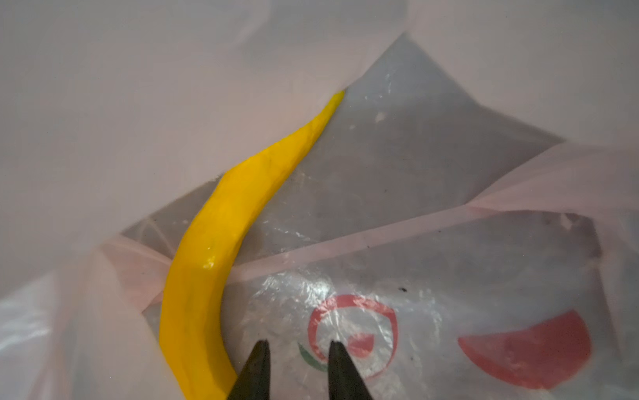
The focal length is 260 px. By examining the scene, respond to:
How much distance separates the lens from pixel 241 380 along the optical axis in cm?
7.1

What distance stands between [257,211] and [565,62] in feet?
0.587

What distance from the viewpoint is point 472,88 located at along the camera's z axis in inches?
5.97

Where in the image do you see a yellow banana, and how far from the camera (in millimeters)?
(204, 253), 129 millimeters

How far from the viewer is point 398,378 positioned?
0.150 metres

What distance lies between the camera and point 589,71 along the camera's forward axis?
14.9 cm

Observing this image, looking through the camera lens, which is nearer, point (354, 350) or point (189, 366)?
point (189, 366)

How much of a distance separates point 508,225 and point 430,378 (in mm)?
89

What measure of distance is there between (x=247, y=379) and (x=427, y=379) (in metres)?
0.121

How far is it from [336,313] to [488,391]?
0.089 metres

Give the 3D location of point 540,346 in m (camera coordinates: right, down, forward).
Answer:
(0.116, 0.073, 0.148)

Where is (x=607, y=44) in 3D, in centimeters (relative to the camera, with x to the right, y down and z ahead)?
(14.8, -7.5, 14.9)

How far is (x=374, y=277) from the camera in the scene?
0.152 meters

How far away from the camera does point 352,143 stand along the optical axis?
6.04 inches

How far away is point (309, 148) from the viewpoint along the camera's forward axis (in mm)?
144

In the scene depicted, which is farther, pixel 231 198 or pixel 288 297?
pixel 288 297

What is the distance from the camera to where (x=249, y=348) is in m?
0.153
